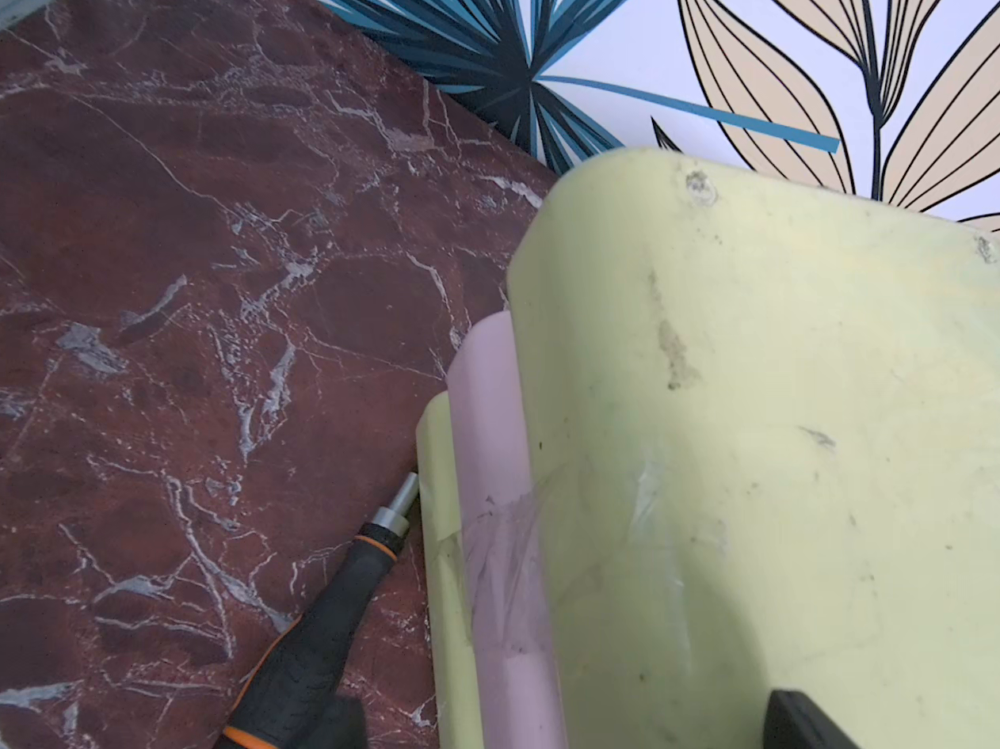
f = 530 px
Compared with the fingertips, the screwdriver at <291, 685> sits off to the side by 0.118 meters left.
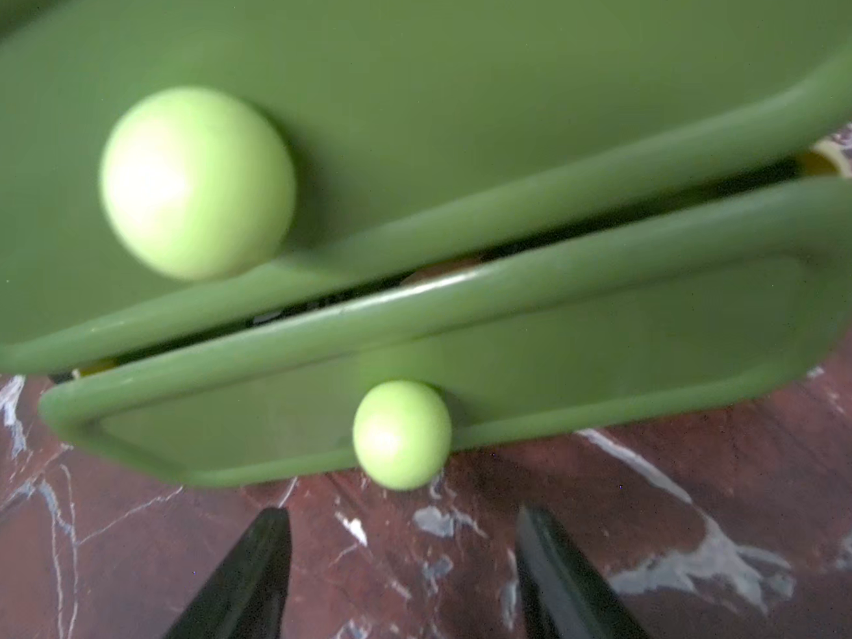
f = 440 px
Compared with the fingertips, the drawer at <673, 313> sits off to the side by 0.053 meters right.
